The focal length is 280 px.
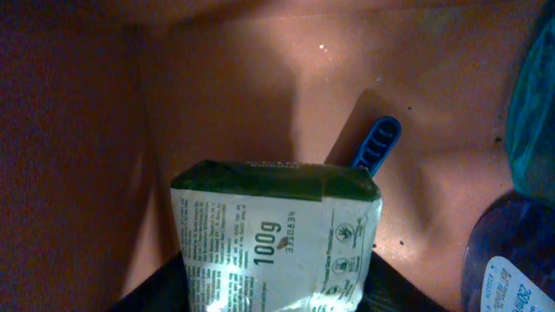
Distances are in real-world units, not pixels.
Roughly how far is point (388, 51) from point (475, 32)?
34mm

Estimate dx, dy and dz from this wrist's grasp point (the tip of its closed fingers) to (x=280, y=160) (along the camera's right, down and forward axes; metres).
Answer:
(0.002, -0.032, 0.028)

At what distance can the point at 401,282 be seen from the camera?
0.213 feet

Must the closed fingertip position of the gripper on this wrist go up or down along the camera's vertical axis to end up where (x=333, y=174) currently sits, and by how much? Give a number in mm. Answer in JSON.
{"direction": "up", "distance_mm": 29}

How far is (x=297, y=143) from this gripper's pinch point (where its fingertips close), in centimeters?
4.8

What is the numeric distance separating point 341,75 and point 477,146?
0.222ft

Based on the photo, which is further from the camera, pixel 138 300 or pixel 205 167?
pixel 205 167

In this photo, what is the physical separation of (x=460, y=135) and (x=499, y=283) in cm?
6.1

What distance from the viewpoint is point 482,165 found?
123 millimetres

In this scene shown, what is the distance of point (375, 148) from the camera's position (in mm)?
114

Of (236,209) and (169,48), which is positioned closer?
(236,209)

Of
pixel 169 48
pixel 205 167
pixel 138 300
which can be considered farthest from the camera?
pixel 169 48

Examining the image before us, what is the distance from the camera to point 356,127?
119 mm

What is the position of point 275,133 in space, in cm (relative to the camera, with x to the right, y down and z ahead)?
(-0.1, -1.0, 12.0)

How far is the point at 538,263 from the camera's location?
10.1 centimetres

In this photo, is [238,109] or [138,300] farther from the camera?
[238,109]

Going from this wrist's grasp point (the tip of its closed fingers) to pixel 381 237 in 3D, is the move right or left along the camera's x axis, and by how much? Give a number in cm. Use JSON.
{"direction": "right", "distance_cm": 5.0}

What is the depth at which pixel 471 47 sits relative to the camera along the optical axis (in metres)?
0.110

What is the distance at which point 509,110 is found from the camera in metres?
0.116

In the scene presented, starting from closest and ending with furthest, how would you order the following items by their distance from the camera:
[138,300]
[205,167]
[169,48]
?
[138,300], [205,167], [169,48]

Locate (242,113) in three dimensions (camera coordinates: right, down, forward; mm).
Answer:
(-15, -18, 118)

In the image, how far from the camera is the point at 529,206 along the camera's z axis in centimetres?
11.5

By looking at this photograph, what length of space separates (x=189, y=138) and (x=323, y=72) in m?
0.062

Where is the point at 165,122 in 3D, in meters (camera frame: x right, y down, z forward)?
(-0.047, -0.014, 0.118)

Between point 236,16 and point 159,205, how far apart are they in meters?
0.085

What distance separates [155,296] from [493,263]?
0.421 ft

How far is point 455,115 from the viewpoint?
0.118 metres
